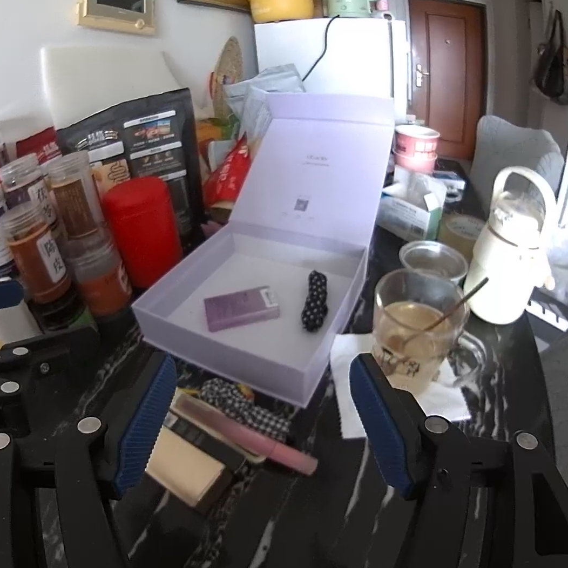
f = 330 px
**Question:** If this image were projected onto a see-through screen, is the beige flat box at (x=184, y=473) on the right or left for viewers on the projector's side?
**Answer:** Left

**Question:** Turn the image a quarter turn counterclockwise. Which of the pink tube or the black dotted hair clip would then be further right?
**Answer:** The pink tube

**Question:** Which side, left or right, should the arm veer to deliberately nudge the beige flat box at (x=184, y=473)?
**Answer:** Left

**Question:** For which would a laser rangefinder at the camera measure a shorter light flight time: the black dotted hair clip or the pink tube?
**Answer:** The pink tube

